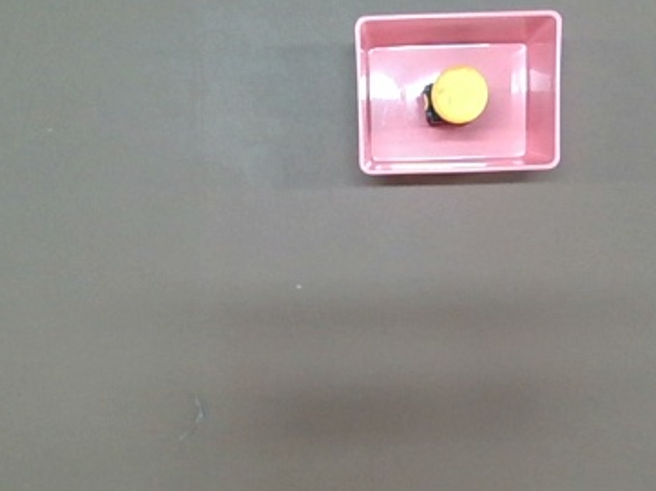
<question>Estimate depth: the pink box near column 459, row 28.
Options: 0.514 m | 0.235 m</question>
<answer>0.514 m</answer>
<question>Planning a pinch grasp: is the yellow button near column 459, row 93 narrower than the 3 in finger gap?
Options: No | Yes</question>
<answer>Yes</answer>
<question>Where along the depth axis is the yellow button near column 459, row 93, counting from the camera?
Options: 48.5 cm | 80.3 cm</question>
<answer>48.5 cm</answer>
